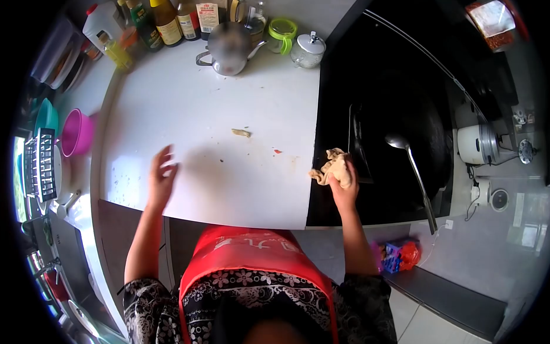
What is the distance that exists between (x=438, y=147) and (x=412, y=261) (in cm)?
148.2

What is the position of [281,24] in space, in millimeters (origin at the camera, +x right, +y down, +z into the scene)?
(7, -408, 381)

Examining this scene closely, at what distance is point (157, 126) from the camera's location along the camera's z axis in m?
0.420

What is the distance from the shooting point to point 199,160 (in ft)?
1.445

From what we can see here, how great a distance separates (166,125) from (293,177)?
0.382 meters

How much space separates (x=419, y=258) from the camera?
50.39 inches

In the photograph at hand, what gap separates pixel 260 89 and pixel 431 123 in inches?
22.88

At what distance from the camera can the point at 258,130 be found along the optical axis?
18.52 inches

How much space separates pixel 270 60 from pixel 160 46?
0.386 metres

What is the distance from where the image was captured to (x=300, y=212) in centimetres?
48.2

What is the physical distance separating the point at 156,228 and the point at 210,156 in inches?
8.91

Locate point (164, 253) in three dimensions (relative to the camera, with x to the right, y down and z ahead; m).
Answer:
(-0.771, 0.547, 0.978)

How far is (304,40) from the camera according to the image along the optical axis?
397mm

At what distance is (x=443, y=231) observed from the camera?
3.629 feet

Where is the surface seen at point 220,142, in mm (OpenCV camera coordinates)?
(-142, -74, 452)

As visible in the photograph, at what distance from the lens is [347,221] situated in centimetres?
41.6

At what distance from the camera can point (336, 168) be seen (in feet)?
1.457
